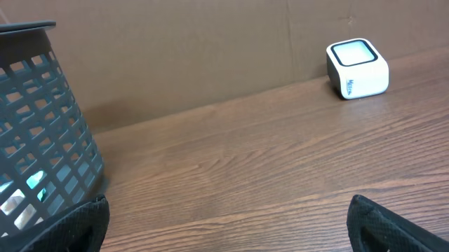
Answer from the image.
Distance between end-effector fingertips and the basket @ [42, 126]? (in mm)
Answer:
302 mm
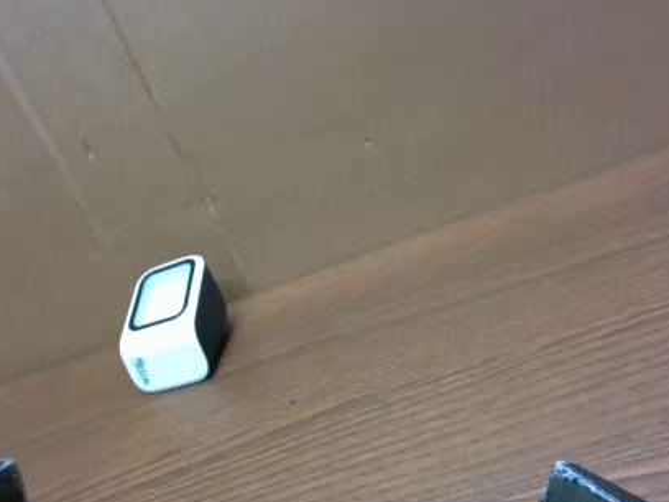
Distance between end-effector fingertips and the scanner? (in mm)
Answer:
437 mm
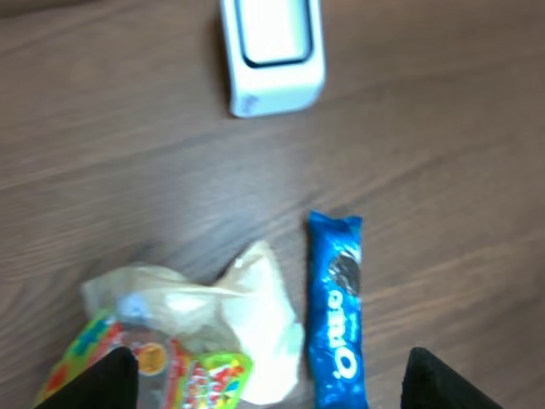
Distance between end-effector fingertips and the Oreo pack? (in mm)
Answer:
311 mm
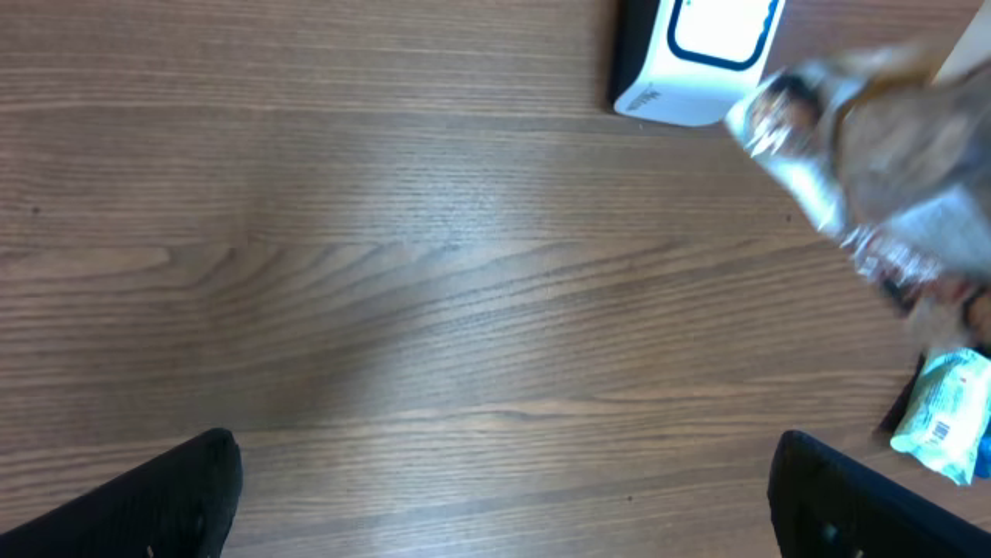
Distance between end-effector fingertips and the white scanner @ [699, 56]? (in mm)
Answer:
324 mm
